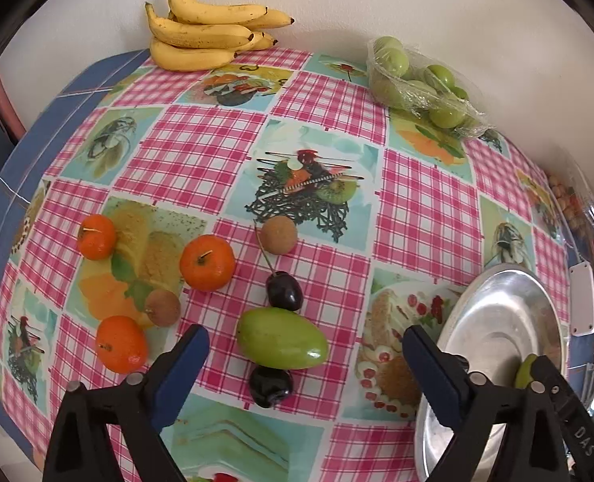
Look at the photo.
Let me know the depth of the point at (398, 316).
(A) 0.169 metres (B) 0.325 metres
A
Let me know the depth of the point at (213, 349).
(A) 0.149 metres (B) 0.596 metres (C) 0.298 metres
A
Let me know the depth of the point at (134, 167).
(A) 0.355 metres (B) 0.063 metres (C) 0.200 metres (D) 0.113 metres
C
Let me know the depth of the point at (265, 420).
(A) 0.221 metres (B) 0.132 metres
B
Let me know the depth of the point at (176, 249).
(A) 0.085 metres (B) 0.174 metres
B
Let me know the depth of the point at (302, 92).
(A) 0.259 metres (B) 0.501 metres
A
